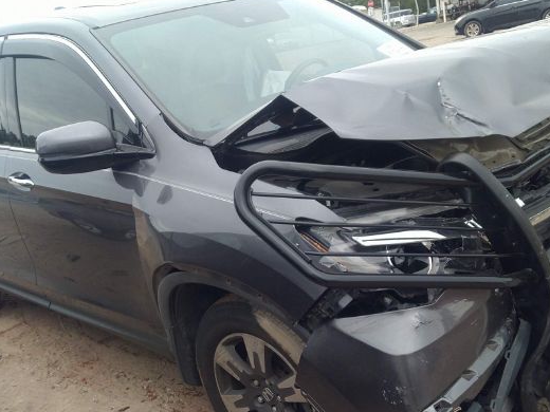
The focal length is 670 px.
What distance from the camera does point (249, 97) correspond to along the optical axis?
10.0 ft

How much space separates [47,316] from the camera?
4851mm

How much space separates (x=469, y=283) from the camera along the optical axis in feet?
6.55

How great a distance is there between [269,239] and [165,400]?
180 centimetres

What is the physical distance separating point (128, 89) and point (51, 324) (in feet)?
7.93

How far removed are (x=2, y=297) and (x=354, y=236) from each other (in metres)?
4.01

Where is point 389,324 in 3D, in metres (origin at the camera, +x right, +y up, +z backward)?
(0.34, -0.35, -1.95)

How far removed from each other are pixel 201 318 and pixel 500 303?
1194 millimetres

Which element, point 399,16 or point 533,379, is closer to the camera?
point 533,379

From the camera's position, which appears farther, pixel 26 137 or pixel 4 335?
pixel 4 335

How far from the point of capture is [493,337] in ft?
7.04

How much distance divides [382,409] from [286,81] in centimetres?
179

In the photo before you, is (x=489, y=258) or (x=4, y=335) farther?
(x=4, y=335)

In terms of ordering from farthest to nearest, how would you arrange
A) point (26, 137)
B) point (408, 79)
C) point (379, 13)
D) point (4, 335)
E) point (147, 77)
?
point (379, 13)
point (4, 335)
point (26, 137)
point (147, 77)
point (408, 79)

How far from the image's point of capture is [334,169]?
6.55ft

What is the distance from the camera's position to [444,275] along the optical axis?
2005 millimetres

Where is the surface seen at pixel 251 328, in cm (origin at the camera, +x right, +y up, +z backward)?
(-9, -45, -242)

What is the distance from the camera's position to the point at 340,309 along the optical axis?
2058 mm

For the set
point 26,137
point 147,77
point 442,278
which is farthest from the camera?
point 26,137

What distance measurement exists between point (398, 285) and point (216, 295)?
1.01 m

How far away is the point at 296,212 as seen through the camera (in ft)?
7.23

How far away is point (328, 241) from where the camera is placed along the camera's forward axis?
2105mm

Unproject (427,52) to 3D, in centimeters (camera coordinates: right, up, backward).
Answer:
(62, 62, -278)
